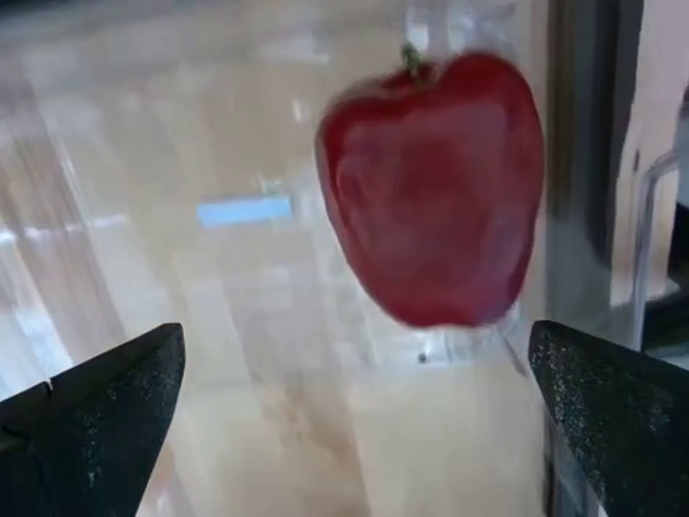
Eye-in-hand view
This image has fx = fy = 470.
Work out whether the surface at (483, 428) or the surface at (633, 211) is the more distant one. Answer in JSON.
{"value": "surface at (483, 428)"}
At what distance from the camera does the red apple @ (434, 188) appear (cm)? Roughly is fine. Answer in JSON.
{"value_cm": 13}
What depth does the camera see the surface at (151, 20) at (cm)? Roughly is fine. Answer in JSON.
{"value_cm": 16}
Determine the additional camera distance of the surface at (336, 454) over the surface at (633, 247). I need it in cm. Roughly is fine. Answer in JSON.
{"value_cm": 5}
i need the depth for the surface at (406, 124)
I need it in cm. Roughly is fine. Answer in JSON.
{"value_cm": 12}
Tell me how far into the scene the surface at (129, 312) sits, measured from the camera. I need it in cm. Roughly is fine. Answer in JSON.
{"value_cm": 21}
